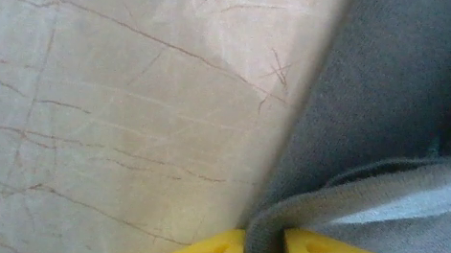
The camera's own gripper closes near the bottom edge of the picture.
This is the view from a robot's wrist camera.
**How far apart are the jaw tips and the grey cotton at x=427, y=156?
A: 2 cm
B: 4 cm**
B

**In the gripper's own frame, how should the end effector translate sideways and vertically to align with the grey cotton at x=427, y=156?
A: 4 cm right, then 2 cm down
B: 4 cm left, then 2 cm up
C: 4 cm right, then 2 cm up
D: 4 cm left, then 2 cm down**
C

